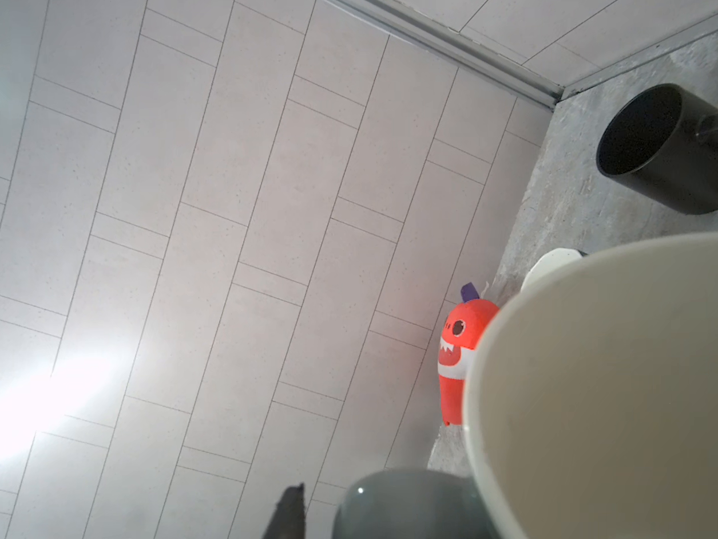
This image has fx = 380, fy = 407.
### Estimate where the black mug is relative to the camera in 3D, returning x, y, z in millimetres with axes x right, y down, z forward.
(292, -102, 326)

